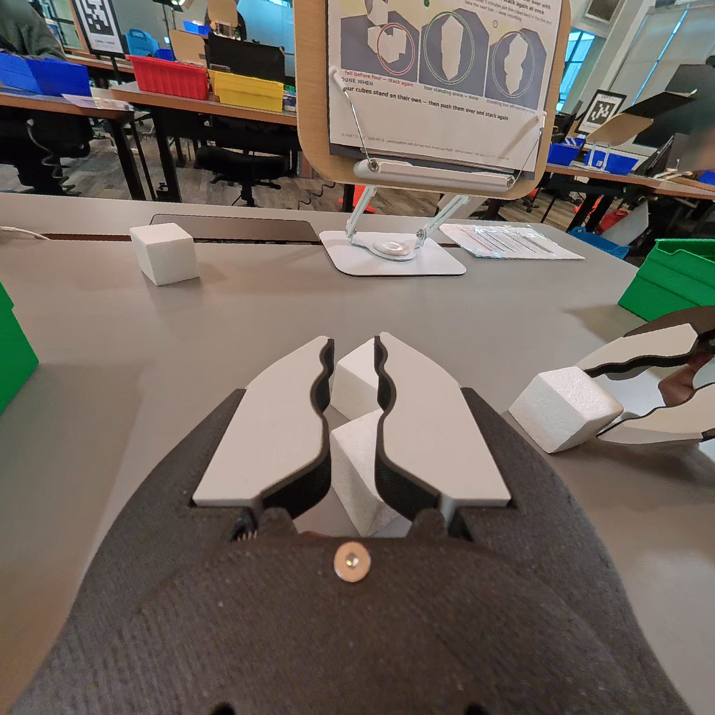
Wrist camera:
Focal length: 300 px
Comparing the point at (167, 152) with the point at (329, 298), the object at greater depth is the point at (167, 152).
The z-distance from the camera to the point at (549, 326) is 0.408 metres.
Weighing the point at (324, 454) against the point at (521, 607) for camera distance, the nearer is the point at (521, 607).
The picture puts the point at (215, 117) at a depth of 1.499 metres.
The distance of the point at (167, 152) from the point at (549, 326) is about 1.947 metres.
